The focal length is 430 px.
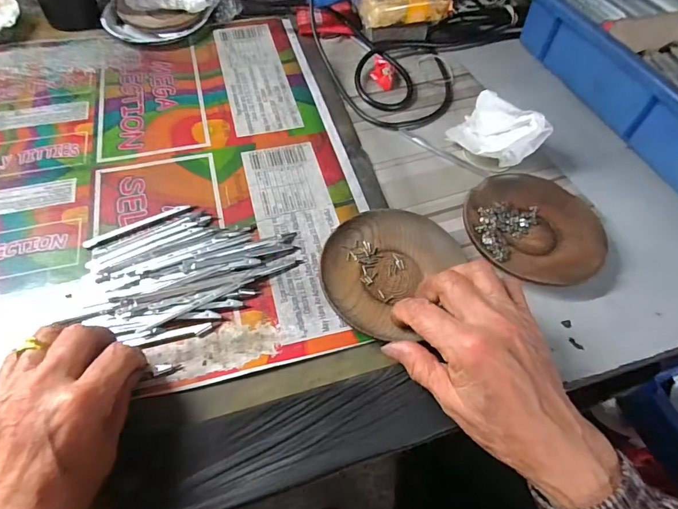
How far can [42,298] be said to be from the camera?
0.317 meters

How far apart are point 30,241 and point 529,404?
38.6cm

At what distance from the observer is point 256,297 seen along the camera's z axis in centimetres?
33.1

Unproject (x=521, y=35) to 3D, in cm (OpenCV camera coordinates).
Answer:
(23.7, -28.6, 55.3)

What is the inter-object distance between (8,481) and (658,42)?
71.0 cm

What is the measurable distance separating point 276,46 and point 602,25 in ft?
1.203

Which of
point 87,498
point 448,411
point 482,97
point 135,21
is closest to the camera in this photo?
point 87,498

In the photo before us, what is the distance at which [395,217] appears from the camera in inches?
14.57

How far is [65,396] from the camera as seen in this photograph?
0.696ft

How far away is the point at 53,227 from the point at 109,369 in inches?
7.31

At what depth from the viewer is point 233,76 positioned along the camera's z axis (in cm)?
48.1

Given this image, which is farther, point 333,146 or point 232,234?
point 333,146

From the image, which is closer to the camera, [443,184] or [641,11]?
[443,184]

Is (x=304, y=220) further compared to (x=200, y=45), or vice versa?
(x=200, y=45)

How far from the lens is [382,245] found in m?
0.363

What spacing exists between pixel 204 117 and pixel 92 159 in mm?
118

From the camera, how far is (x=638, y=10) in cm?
50.3

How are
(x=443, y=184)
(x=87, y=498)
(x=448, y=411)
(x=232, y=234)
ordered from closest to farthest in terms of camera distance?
(x=87, y=498) → (x=448, y=411) → (x=232, y=234) → (x=443, y=184)

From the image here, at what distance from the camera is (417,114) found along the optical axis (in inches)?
18.58

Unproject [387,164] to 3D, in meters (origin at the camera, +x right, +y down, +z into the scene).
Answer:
(0.048, -0.091, 0.425)

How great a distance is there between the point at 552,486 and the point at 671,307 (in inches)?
8.23

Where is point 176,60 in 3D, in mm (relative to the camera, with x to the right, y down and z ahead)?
(-197, -236, 493)

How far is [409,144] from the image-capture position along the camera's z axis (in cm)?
44.1
